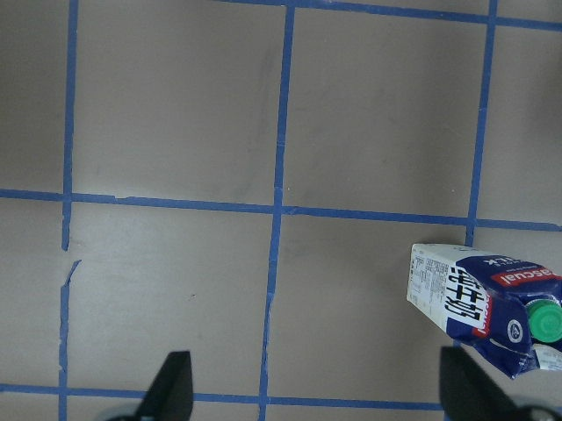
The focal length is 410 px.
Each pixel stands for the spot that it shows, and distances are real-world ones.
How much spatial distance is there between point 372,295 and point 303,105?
0.800ft

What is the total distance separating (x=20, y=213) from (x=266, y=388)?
36.1 cm

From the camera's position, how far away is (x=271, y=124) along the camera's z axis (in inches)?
18.81

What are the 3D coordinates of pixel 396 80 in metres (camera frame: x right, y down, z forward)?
(0.133, -0.153, 0.479)

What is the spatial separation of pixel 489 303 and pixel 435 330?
17.5cm

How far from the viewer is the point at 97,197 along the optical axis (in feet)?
1.566

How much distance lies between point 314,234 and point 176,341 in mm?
213

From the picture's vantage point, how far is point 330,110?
47.9 cm

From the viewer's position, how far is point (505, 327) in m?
0.332

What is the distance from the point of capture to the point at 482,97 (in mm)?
485

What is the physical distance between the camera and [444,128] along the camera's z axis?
48.6cm

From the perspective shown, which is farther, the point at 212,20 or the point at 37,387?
the point at 37,387

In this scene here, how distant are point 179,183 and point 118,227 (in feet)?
0.293

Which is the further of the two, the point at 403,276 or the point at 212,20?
the point at 403,276

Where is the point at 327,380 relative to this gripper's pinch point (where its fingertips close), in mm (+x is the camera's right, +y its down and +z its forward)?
(45, 154, 349)

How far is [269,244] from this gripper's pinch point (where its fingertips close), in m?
0.332

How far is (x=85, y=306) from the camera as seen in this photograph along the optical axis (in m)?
0.488

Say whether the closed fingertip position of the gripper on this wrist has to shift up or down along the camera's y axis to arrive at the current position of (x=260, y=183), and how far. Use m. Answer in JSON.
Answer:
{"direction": "up", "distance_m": 0.089}

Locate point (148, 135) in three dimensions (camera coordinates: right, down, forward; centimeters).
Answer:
(-15.5, -8.7, 47.3)

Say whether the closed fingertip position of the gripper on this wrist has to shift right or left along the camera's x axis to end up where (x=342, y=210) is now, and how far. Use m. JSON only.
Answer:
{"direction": "right", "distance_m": 0.059}

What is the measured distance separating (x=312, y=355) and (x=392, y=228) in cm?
18.5

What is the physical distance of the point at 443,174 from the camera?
0.492m

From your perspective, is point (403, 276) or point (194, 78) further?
point (403, 276)

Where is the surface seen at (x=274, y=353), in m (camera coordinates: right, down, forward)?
(-0.010, 0.177, 0.503)

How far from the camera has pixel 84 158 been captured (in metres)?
0.473
